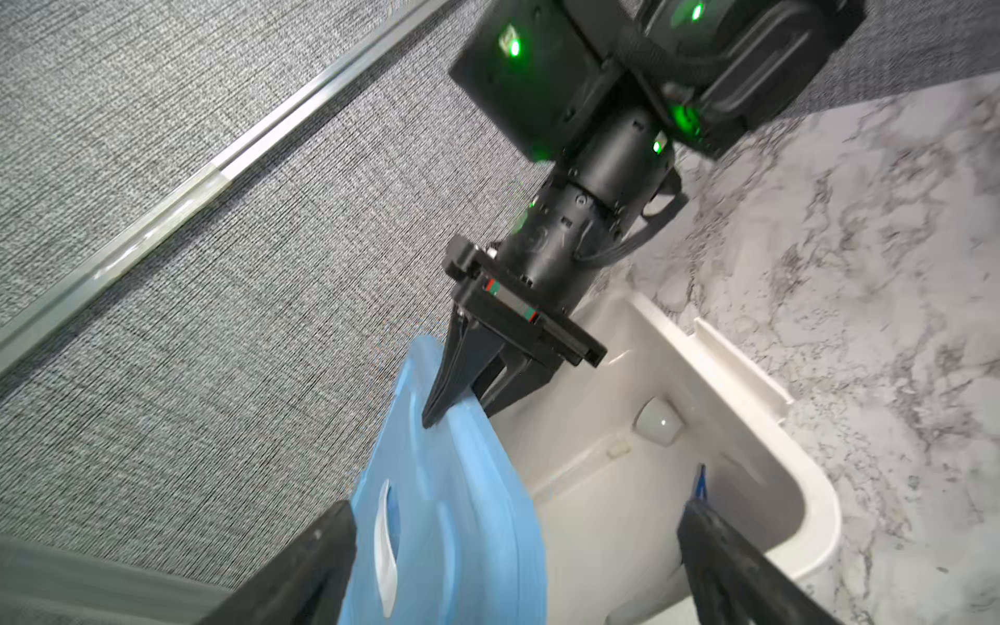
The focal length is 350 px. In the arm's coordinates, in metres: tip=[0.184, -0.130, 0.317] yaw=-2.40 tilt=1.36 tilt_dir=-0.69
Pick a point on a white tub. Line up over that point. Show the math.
White tub: at (816, 503)
Where the gripper would land: below the image
Gap right in the image ≈ 0.088 m
Gap up in the image ≈ 0.034 m
Image right, in the arm's axes = (cos(yaw), sin(yaw)) = (cos(-2.40), sin(-2.40)) = (-0.737, -0.675)
Image up, in the arm's axes = (-sin(yaw), cos(yaw)) = (0.675, -0.737)
Move = gap right × image right + gap up × image up = 0.088 × (-0.737, -0.675) + 0.034 × (0.675, -0.737) = (-0.042, -0.084) m
New position = tip + move = (0.184, -0.130) + (-0.042, -0.084) = (0.142, -0.214) m
Length of the move = √((-0.042)² + (-0.084)²) = 0.094 m
Lined up before the move (within 0.02 m)? 0.094 ≥ 0.02, so no
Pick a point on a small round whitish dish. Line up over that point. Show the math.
Small round whitish dish: at (658, 422)
Where the gripper would land: below the image
Gap right in the image ≈ 0.014 m
Gap up in the image ≈ 0.202 m
Image right, in the arm's axes = (cos(yaw), sin(yaw)) = (cos(-2.40), sin(-2.40)) = (-0.737, -0.675)
Image up, in the arm's axes = (-sin(yaw), cos(yaw)) = (0.675, -0.737)
Move = gap right × image right + gap up × image up = 0.014 × (-0.737, -0.675) + 0.202 × (0.675, -0.737) = (0.126, -0.158) m
New position = tip + move = (0.184, -0.130) + (0.126, -0.158) = (0.310, -0.288) m
Length of the move = √(0.126² + (-0.158)²) = 0.202 m
Lined up before the move (within 0.02 m)? 0.202 ≥ 0.02, so no
